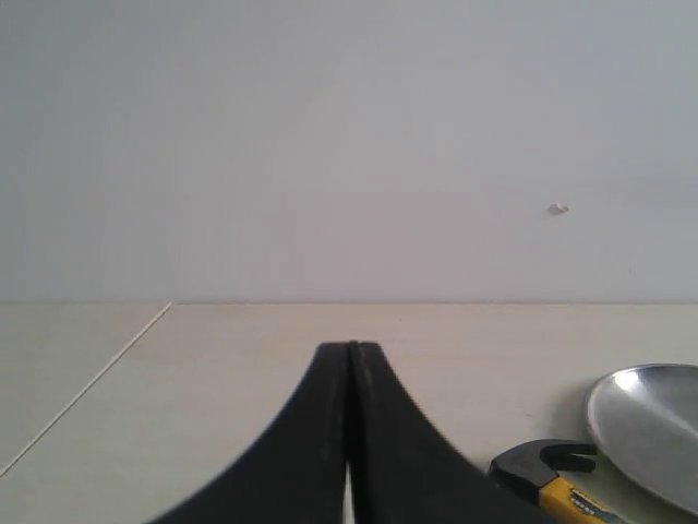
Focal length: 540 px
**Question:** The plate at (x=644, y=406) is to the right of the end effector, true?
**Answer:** yep

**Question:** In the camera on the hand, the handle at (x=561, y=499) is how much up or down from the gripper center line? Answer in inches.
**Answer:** 8.6 in down

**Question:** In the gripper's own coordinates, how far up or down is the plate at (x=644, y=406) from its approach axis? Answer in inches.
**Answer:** 9.0 in down

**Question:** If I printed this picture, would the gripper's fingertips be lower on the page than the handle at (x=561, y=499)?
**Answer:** nope

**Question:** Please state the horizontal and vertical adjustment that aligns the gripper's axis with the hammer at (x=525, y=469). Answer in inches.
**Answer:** 4.9 in to the right and 8.7 in down

